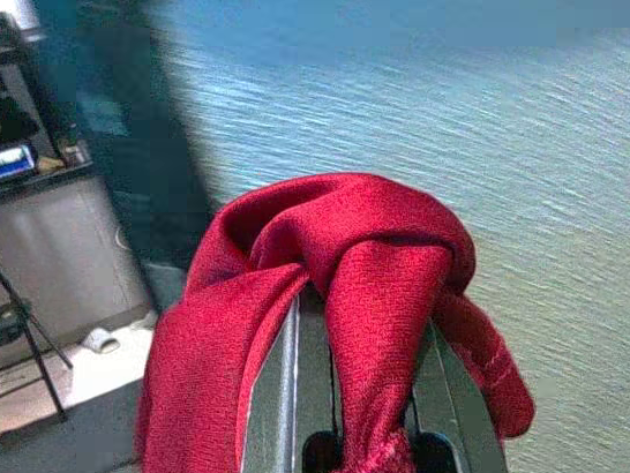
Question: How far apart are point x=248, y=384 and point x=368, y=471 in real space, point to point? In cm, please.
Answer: 2.6

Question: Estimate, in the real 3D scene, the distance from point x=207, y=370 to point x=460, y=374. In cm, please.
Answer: 5.0

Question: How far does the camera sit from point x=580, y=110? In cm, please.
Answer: 22.8

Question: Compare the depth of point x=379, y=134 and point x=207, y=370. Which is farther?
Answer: point x=379, y=134

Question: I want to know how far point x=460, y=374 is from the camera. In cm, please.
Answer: 7.3

